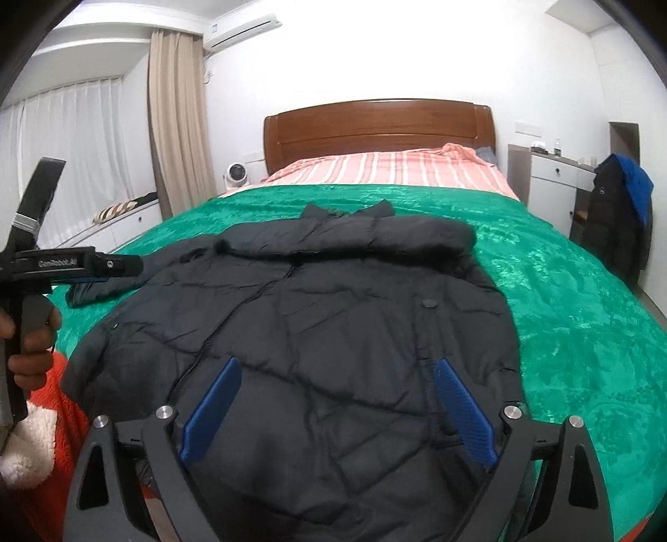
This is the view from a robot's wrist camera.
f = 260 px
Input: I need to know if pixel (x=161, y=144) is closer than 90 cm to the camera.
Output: nope
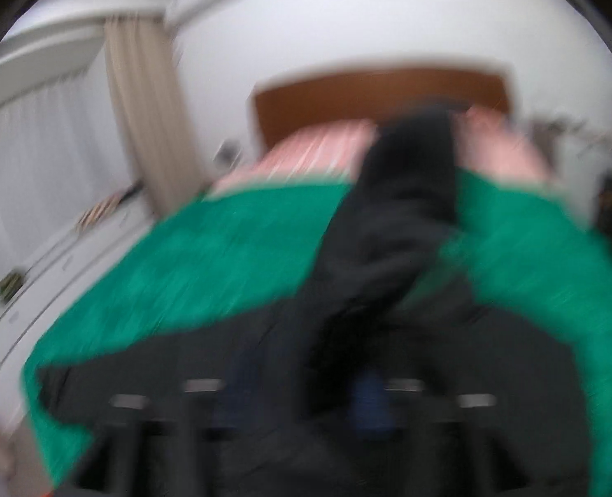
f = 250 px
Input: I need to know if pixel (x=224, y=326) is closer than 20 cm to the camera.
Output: nope
